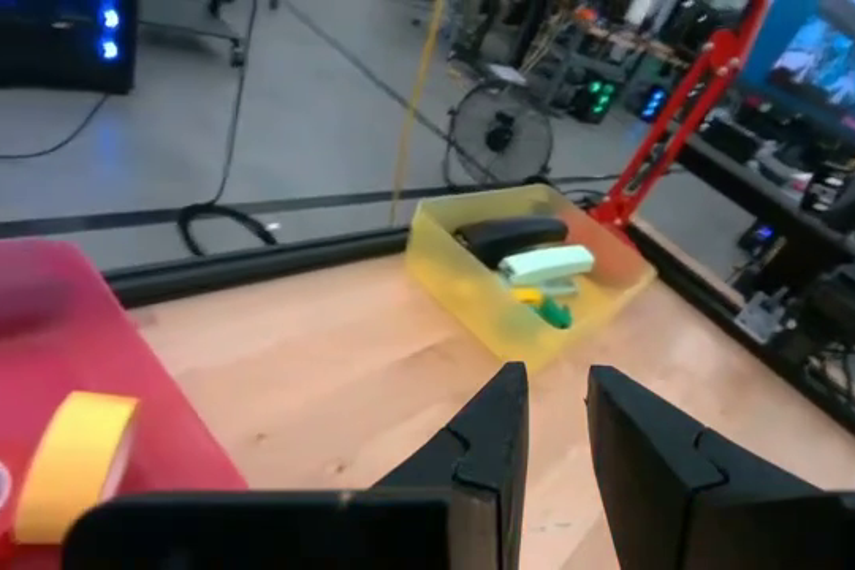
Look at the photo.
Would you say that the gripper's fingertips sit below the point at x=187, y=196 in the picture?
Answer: yep
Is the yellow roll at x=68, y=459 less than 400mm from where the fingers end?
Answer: yep
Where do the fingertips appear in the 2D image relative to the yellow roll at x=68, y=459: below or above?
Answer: above
